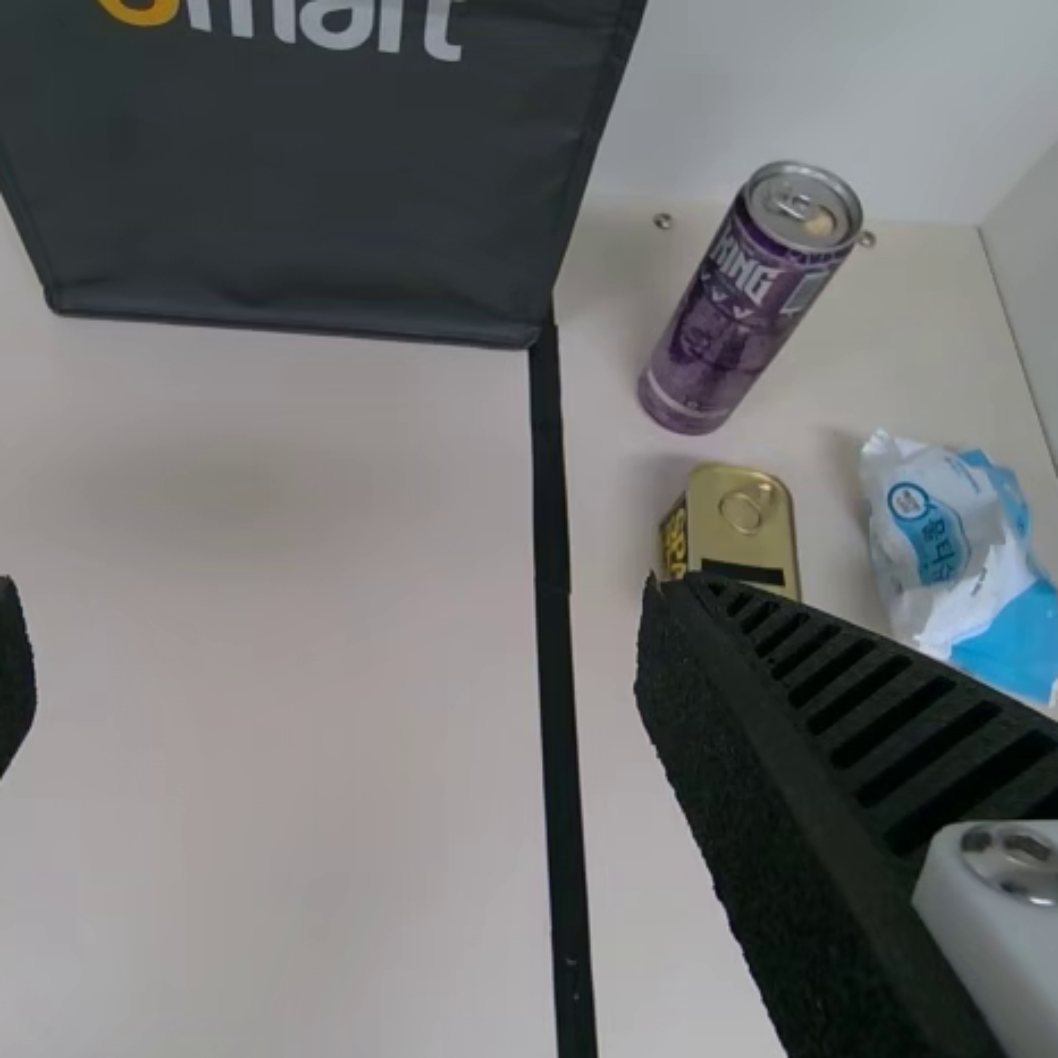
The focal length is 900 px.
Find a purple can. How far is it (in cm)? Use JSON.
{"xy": [788, 232], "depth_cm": 39.2}
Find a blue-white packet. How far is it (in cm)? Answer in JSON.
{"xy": [966, 589], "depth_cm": 41.9}
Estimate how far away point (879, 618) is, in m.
0.48
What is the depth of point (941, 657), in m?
0.43
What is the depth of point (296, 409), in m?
0.51
